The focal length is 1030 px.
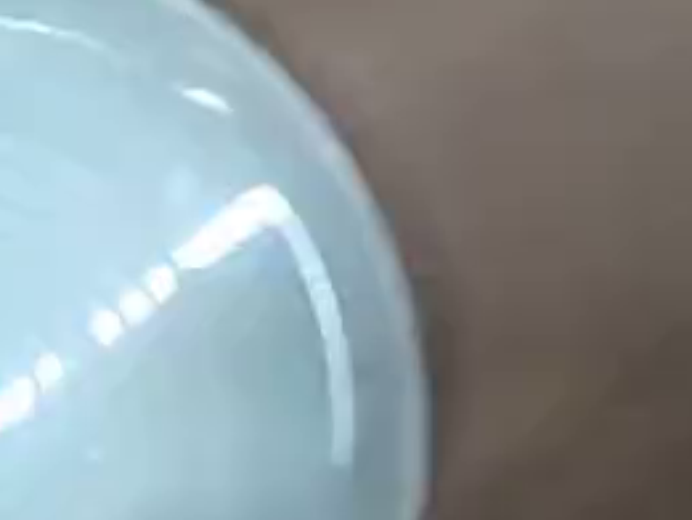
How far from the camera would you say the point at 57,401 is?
19.7cm

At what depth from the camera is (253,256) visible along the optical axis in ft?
0.641

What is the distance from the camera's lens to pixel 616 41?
0.199 metres

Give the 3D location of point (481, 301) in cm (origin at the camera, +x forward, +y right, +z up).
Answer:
(19.7, 2.6, -0.8)

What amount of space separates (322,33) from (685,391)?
0.320 feet

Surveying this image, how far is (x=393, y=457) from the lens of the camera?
0.619 feet

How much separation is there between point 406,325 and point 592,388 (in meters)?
0.039

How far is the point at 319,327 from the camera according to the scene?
193mm

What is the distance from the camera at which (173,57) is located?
0.194 metres

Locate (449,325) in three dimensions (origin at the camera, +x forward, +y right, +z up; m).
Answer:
(0.197, 0.020, -0.013)

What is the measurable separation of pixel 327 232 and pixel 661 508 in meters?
0.082

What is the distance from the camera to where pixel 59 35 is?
7.77 inches

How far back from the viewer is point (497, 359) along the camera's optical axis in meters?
0.197

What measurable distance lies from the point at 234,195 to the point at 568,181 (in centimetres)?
6.4

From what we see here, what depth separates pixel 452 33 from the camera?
20.0 centimetres

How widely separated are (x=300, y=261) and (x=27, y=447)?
0.212 ft

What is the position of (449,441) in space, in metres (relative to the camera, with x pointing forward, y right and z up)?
(0.196, 0.020, -0.035)

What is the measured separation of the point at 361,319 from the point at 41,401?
0.065 meters
